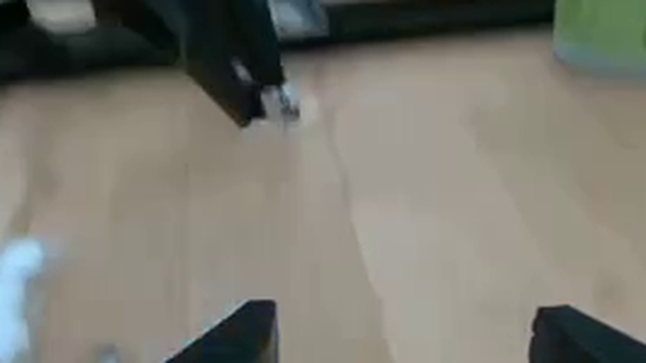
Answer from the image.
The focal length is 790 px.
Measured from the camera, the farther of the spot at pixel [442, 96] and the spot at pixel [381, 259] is the spot at pixel [442, 96].
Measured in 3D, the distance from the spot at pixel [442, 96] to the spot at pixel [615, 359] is 48.6 centimeters.
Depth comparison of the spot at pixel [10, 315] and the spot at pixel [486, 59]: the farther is the spot at pixel [486, 59].
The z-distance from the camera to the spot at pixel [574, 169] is 47.5 centimeters.
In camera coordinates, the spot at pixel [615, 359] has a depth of 8.5 centimeters.
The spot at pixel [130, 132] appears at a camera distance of 54.2 centimeters.
